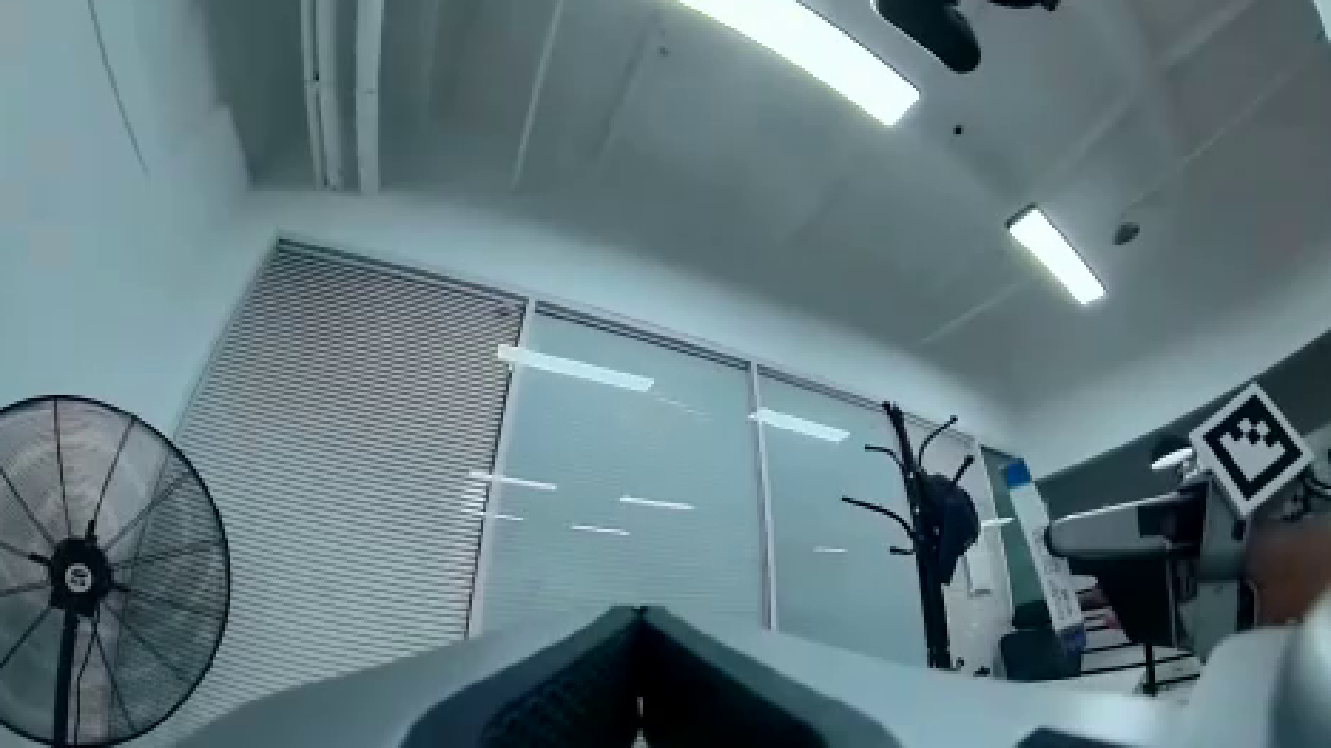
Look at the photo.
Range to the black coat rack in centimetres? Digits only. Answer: 85.7
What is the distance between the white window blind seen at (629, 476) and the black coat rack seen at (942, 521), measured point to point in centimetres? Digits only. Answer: 100.1
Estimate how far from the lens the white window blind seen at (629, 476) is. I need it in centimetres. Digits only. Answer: 154.4
